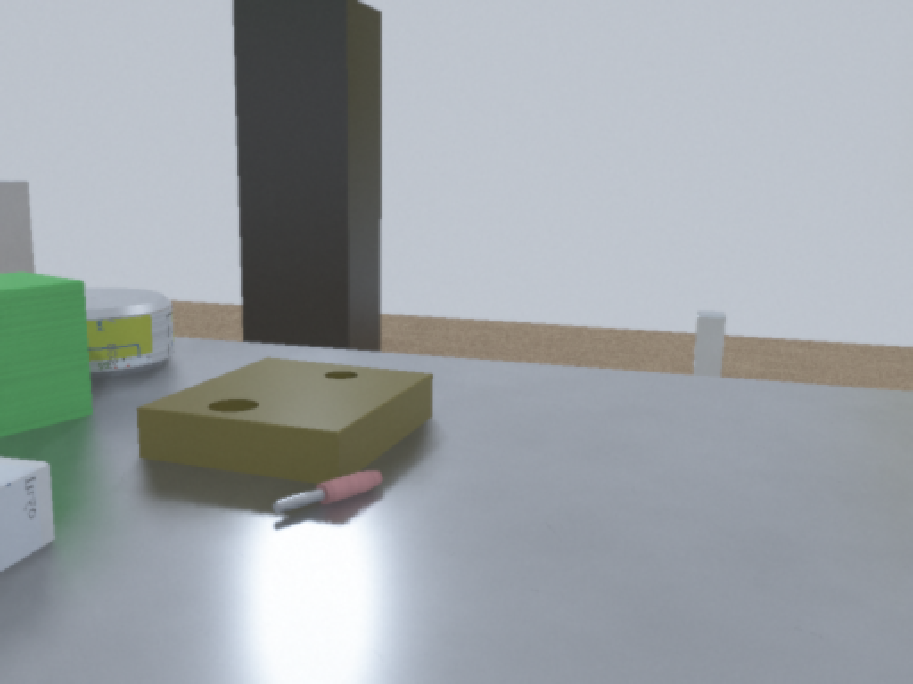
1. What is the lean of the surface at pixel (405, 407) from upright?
0°
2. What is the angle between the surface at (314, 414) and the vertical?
90°
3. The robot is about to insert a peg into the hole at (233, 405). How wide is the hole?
1.9 centimetres
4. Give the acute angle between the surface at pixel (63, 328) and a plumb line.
0°
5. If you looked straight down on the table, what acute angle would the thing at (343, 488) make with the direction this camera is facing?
45°
